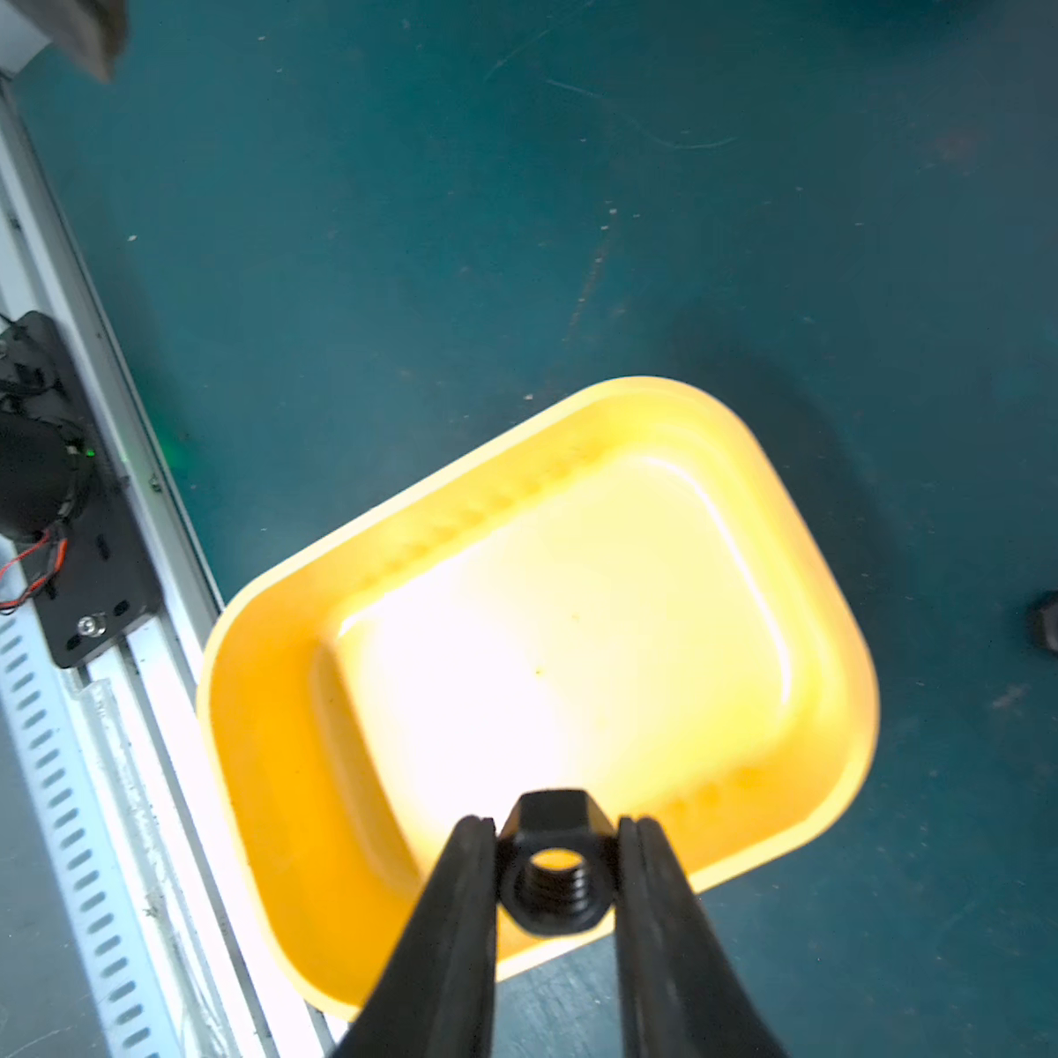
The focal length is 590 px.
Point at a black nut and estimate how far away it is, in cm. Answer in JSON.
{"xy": [557, 831], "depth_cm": 8.5}
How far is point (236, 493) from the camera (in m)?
0.331
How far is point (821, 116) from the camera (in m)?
0.293
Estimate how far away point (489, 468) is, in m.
0.235
